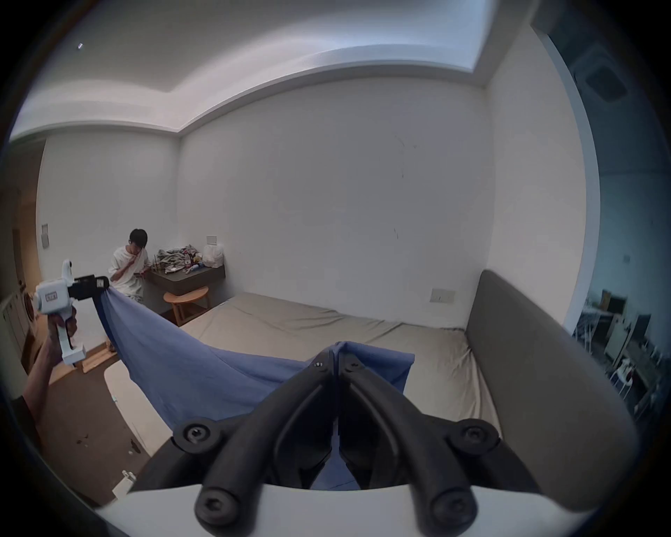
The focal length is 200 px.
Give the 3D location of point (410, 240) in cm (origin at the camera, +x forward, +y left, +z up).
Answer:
(128.3, -50.9, 19.9)

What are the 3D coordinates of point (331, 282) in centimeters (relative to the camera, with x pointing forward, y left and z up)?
(153.4, 3.2, -10.1)

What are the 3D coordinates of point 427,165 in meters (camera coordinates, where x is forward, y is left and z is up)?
(1.121, -0.614, 0.692)

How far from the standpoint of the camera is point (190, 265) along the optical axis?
5.358 ft

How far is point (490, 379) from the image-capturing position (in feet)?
2.35

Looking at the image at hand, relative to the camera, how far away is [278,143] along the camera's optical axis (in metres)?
1.39

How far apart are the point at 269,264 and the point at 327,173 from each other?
89.5 centimetres

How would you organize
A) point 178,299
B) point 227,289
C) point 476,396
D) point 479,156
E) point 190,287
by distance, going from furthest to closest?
point 227,289 → point 190,287 → point 178,299 → point 479,156 → point 476,396

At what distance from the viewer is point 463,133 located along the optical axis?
0.97 m

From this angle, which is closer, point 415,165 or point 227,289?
point 415,165

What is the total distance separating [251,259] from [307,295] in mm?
624

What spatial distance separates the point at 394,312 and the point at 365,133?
1.33 metres

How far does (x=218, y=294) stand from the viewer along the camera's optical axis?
201.6 centimetres

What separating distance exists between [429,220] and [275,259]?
124.8cm

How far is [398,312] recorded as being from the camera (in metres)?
1.43

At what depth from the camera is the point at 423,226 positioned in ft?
4.05

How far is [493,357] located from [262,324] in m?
1.46

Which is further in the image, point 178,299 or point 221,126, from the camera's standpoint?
point 221,126

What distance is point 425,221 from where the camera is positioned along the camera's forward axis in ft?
4.01

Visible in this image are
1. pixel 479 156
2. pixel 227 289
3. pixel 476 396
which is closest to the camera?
pixel 476 396

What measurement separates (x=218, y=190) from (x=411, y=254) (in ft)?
6.13

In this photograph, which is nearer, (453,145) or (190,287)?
(453,145)

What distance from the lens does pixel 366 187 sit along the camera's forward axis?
4.215 feet
